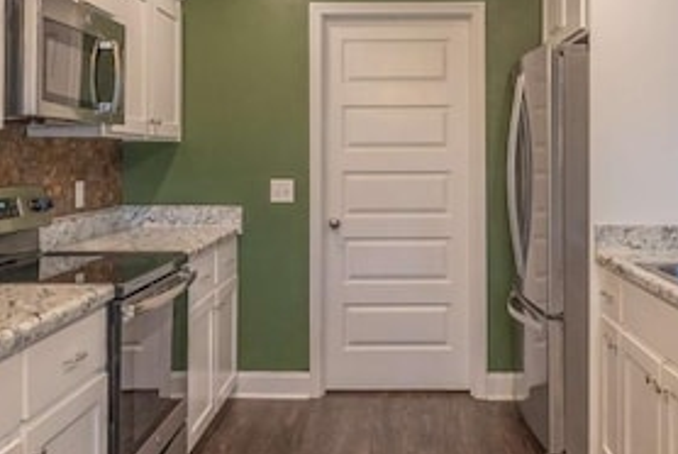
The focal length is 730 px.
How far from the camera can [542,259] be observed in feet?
10.4

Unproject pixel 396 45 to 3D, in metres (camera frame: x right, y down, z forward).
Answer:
(0.33, -1.02, 4.02)

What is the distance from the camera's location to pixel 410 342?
4164 mm

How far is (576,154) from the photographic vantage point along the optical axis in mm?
2961

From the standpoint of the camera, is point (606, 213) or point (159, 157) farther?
point (159, 157)

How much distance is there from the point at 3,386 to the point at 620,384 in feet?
6.81

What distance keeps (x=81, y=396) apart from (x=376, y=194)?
2.32 m

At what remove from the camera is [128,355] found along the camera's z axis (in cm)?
236

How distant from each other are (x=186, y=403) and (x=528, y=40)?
8.17 ft

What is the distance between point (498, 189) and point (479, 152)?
8.9 inches

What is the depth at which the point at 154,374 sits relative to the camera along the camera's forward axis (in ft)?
8.60

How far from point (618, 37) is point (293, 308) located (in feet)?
7.27

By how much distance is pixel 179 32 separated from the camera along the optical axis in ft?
13.0

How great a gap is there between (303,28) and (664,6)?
1897mm

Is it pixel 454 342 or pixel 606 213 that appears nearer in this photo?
pixel 606 213

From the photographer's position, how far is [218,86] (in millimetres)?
4035

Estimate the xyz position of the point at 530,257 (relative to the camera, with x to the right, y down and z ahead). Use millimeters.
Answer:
(871, 130, 3292)

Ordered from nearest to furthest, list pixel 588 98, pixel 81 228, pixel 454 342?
pixel 588 98
pixel 81 228
pixel 454 342

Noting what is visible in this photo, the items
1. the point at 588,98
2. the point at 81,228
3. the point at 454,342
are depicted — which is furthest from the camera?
the point at 454,342

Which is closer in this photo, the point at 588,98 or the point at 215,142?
the point at 588,98

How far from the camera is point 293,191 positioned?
13.3 ft

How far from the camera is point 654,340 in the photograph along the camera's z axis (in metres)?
2.36

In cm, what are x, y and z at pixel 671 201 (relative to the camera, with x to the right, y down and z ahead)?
(138, -11, 296)
